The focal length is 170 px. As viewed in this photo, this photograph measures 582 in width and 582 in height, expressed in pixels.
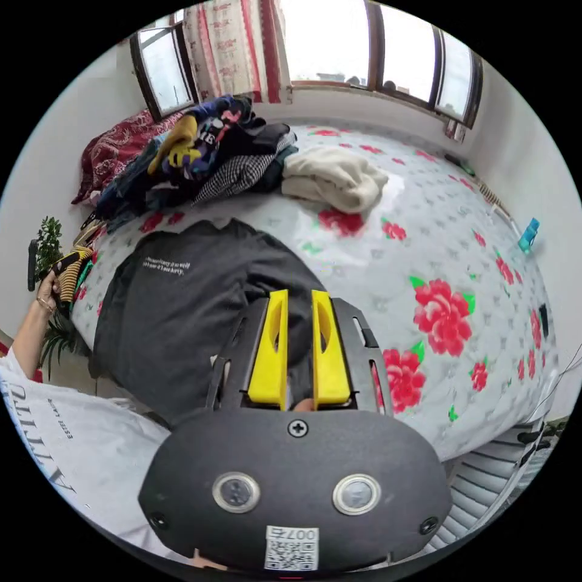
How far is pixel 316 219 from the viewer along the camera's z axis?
413 millimetres

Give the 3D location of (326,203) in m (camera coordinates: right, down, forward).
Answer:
(0.106, -0.261, 0.438)

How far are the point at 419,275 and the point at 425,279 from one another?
1.8cm

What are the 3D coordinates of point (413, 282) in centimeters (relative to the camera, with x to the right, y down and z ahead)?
(27.5, -2.7, 31.9)

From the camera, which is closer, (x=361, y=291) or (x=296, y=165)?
(x=361, y=291)

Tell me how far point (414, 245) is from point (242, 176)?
0.487 m

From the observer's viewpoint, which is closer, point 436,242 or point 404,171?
point 436,242

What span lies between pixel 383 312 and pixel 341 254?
6.02 inches

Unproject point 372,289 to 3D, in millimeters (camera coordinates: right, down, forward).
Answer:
(168, -11, 319)

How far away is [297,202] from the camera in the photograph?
0.449 m

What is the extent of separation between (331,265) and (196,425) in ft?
1.134

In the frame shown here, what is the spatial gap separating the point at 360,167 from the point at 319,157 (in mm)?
125

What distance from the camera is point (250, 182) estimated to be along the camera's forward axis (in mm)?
377

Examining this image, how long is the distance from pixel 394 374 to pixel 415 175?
33.31 inches

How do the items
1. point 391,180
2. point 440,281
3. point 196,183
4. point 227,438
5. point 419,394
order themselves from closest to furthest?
point 227,438
point 419,394
point 440,281
point 196,183
point 391,180

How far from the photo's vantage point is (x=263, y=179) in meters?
0.405

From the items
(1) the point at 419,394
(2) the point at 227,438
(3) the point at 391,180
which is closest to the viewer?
(2) the point at 227,438

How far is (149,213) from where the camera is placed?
544 millimetres

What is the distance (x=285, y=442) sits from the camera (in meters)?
0.040

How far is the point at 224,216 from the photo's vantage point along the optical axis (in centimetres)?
44.9

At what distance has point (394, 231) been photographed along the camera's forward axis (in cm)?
38.4

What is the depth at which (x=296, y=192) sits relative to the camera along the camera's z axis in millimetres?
445

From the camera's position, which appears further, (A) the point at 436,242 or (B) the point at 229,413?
(A) the point at 436,242
